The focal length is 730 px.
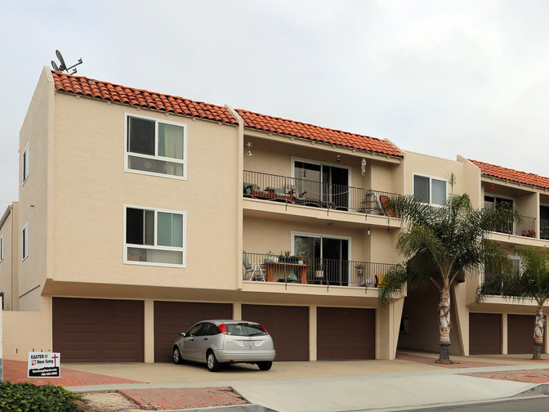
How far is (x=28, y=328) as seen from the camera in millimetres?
20412

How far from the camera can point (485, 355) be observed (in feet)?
97.7

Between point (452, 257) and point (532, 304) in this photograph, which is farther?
point (532, 304)

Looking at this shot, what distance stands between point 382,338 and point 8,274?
48.6 ft

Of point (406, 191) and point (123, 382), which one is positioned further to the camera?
point (406, 191)

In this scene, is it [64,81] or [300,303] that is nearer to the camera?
[64,81]

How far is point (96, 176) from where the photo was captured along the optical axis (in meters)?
20.8

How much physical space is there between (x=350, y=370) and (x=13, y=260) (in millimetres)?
14426

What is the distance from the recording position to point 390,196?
26.8 m

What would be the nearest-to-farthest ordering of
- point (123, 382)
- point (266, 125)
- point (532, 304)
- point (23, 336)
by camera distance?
point (123, 382) < point (23, 336) < point (266, 125) < point (532, 304)

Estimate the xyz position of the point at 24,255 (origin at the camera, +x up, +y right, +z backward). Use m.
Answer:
(-1.66, -8.34, -24.90)

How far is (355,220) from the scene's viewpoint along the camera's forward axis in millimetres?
25323

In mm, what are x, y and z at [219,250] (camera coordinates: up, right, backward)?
(-1370, -1685, -22486)

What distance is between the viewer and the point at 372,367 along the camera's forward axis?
22890 mm

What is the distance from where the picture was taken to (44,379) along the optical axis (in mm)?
15770

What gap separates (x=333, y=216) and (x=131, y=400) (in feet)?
43.2

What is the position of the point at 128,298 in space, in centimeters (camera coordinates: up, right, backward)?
(-280, -439, -2224)

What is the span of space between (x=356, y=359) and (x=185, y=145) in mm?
10277

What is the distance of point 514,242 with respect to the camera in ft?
97.0

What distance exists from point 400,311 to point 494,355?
6003 millimetres

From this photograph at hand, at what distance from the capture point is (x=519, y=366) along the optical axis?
2214cm

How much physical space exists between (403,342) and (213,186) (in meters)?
13.3

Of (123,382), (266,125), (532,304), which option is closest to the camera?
(123,382)
